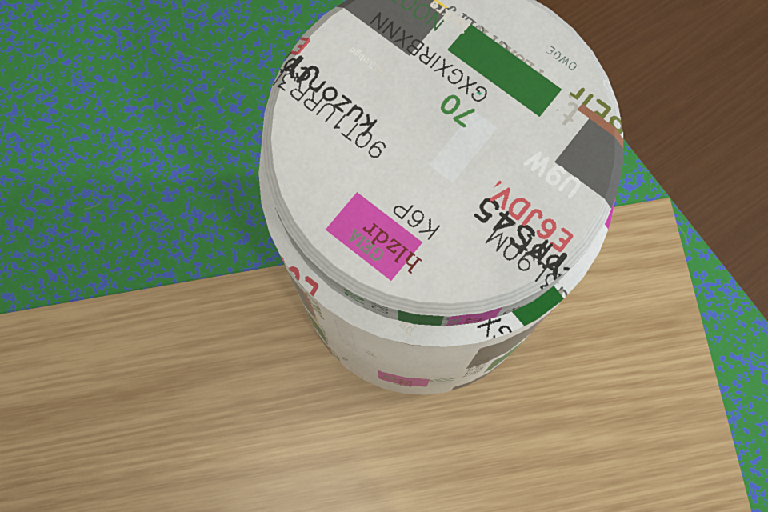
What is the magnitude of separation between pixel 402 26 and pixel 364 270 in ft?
0.158

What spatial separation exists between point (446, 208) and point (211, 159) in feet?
0.519

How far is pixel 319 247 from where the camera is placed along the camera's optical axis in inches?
6.69

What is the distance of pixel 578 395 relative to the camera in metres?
0.293

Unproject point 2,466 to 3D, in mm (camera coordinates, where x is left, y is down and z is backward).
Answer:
(116, 64, -288)

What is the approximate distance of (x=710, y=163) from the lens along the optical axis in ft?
3.942

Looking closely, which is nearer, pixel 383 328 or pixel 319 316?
pixel 383 328

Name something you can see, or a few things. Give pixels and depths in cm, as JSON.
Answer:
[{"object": "jar", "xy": [438, 181], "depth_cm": 17.3}]

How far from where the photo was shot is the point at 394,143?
0.573 feet

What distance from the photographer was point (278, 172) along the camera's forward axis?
0.173 metres

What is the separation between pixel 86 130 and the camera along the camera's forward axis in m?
0.315

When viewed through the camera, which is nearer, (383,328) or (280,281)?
(383,328)

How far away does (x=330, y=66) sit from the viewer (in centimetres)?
17.8

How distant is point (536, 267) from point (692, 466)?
0.490ft

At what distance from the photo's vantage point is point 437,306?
6.61 inches

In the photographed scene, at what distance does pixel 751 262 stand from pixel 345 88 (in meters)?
1.097

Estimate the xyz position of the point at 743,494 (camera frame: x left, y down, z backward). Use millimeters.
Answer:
(-108, 72, -286)
